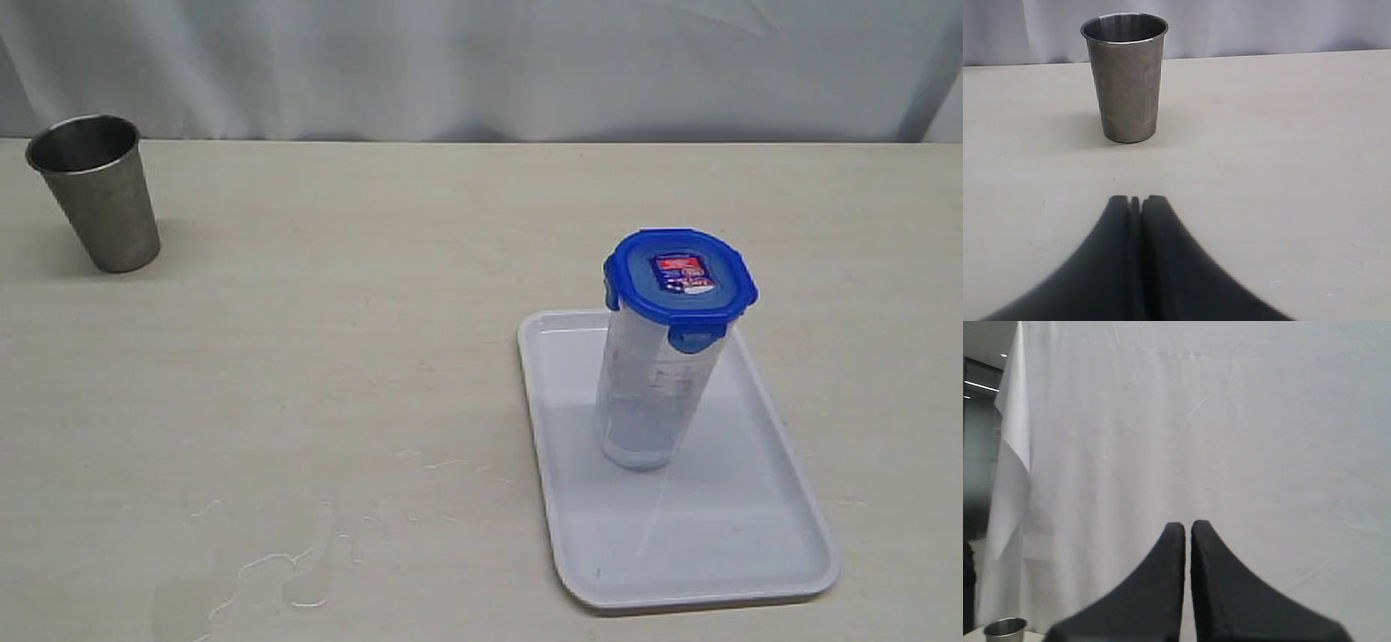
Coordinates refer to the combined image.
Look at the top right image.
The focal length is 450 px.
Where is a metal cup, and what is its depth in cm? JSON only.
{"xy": [1124, 77], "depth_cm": 45.0}
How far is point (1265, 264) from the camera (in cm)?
34.9
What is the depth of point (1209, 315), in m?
0.06
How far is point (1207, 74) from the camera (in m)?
0.64
